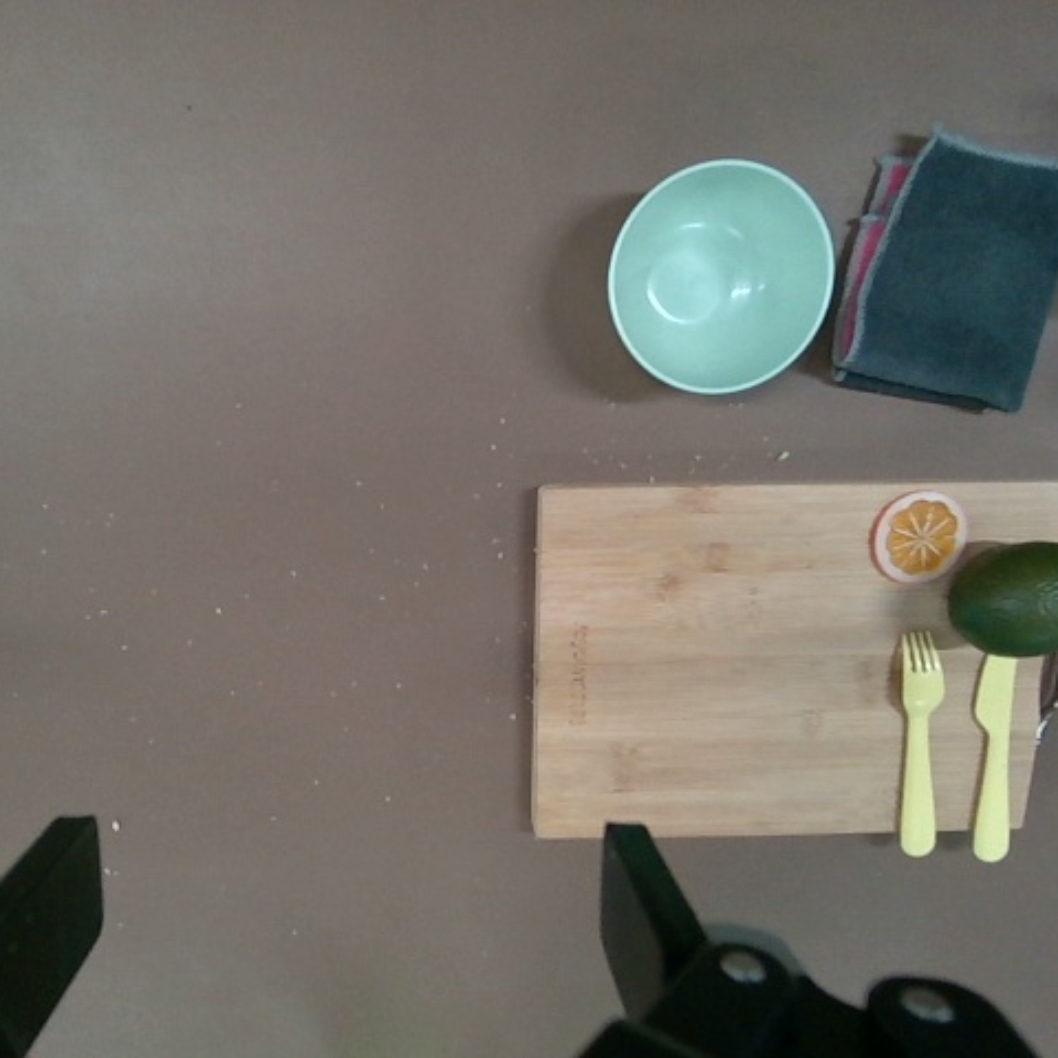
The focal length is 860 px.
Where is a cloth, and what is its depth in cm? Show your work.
Pixel: (951, 274)
Edge pixels: (924, 399), (985, 146)
Span in pixels = sqrt((985 - 924)**2 + (399 - 146)**2) = 260 px
Physical span ~ 14.1 cm
Depth = focal length * physical span / span in pixels = 860 * 14.1 / 260 = 46.6 cm
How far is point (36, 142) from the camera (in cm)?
48.6
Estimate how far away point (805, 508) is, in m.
0.52
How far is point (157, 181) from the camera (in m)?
0.49
